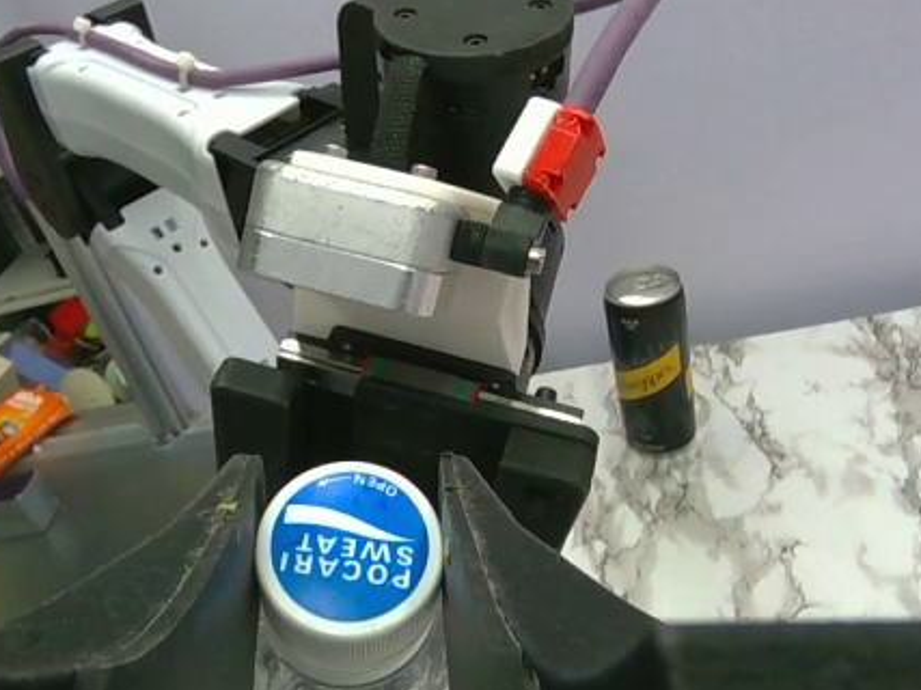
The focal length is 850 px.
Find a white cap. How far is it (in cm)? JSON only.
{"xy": [348, 550], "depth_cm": 10.8}
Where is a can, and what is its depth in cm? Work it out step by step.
Location: (645, 298)
Endpoints: (614, 363), (689, 355)
Apparent span = √((689 - 614)² + (363 - 355)²) = 75 px
True span ≈ 5.3 cm
Depth = focal length × true span / apparent span = 850 × 5.3 / 75 = 60.1 cm
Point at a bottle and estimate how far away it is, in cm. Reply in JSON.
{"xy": [352, 628], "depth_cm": 10.1}
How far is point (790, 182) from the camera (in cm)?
71.0
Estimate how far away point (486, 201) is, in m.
0.18
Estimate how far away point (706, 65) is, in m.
0.67
